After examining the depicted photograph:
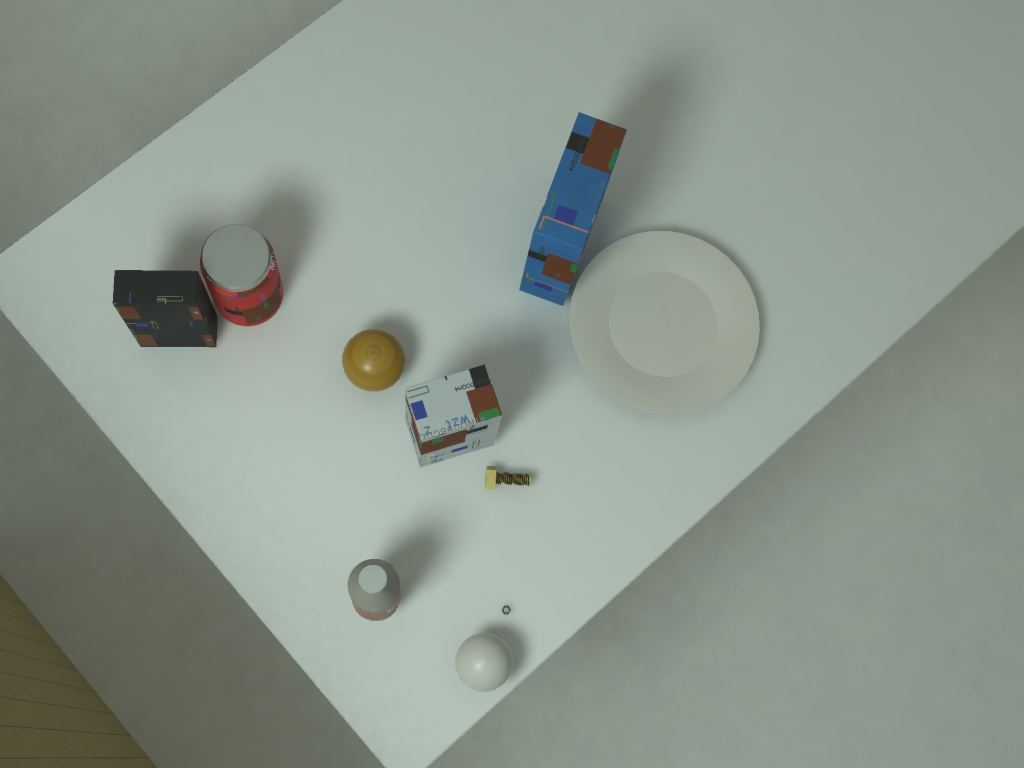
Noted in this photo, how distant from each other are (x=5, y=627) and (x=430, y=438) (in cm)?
97.2

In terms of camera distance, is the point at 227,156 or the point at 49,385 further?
the point at 49,385

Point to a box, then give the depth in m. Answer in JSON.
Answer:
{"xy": [452, 415], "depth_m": 1.594}

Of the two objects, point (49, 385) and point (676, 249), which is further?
point (49, 385)

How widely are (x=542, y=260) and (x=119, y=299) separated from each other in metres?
0.481

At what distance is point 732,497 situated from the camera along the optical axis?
2.687m

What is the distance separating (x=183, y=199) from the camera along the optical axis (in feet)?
5.921

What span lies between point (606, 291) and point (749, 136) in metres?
0.294

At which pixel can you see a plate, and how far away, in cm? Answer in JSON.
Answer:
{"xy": [664, 322], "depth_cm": 180.5}

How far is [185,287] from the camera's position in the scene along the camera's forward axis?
1.596m

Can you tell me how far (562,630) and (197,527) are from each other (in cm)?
45.0

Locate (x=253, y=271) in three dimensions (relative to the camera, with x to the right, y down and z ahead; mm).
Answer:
(-295, -128, 1638)

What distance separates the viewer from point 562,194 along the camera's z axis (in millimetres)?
1617

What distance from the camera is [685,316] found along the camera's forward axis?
5.935ft

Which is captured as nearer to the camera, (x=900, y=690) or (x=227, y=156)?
(x=227, y=156)

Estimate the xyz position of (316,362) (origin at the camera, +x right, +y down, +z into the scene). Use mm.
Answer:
(-240, -26, 1764)

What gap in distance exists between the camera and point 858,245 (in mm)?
1854

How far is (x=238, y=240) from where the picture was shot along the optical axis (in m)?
1.646

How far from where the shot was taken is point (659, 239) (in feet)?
5.975
